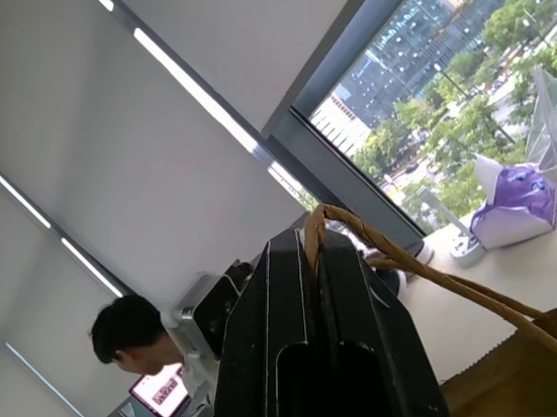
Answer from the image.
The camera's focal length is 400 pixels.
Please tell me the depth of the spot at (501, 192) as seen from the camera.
23.0 in.
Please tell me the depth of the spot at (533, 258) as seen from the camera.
20.2 in.
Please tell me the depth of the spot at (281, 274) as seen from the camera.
2.9 in.
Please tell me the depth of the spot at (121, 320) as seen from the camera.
40.3 in.
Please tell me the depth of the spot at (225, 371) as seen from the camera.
2.4 in.
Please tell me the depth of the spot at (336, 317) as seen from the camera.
2.5 in.
